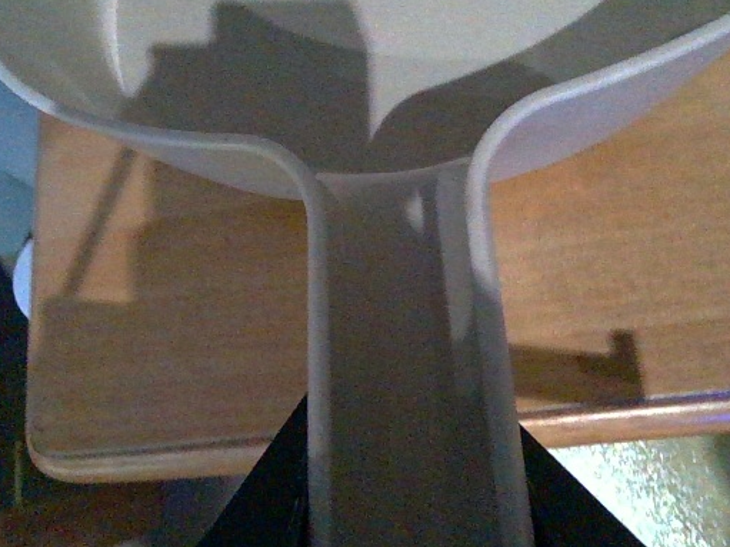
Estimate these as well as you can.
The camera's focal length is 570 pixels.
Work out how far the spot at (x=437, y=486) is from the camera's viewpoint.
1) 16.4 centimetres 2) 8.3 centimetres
2
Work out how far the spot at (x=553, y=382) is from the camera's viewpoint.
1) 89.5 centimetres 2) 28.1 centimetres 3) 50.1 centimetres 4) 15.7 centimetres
4
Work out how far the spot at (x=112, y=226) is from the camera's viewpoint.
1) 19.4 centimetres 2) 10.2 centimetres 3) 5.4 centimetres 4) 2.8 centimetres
1
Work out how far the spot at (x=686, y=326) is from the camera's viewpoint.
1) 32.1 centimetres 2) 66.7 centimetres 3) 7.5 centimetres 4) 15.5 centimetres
4
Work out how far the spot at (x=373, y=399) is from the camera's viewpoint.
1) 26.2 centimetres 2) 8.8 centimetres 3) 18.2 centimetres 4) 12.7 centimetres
2
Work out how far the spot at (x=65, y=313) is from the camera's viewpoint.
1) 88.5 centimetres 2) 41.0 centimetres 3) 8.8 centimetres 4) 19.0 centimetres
4
